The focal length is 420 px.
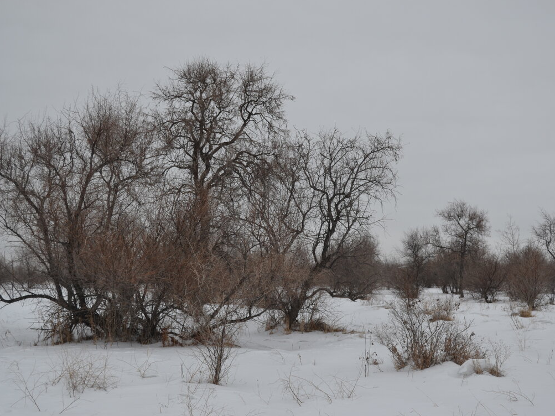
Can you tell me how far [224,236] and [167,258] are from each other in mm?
1824

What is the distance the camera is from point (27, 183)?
10.7 metres

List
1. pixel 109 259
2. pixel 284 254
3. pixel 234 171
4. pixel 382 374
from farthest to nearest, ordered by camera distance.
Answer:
pixel 234 171 → pixel 284 254 → pixel 109 259 → pixel 382 374

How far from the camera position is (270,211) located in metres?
12.3

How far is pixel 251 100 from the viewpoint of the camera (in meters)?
13.9

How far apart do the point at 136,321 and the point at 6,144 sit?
571 cm

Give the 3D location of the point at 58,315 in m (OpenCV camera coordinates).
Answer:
(-5.26, 2.58, 10.00)

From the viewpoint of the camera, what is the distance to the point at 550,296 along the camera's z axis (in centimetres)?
2626

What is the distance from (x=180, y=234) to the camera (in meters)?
10.1

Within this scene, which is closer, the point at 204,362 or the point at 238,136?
the point at 204,362

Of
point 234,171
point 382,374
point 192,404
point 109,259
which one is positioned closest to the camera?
point 192,404

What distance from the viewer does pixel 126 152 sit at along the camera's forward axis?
1133cm

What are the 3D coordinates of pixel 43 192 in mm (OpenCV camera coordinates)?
(-5888, -397, 10489)

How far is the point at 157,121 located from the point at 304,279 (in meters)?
6.72

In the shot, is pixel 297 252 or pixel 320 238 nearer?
pixel 297 252

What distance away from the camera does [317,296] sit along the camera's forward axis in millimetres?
14073

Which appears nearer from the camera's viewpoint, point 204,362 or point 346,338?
point 204,362

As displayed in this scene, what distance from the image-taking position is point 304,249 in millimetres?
13471

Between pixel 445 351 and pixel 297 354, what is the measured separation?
339 centimetres

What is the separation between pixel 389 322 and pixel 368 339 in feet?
8.78

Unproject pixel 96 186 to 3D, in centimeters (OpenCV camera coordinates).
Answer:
(-474, -56, 1090)

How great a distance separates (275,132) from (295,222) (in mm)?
3188

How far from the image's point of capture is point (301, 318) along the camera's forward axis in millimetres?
14077
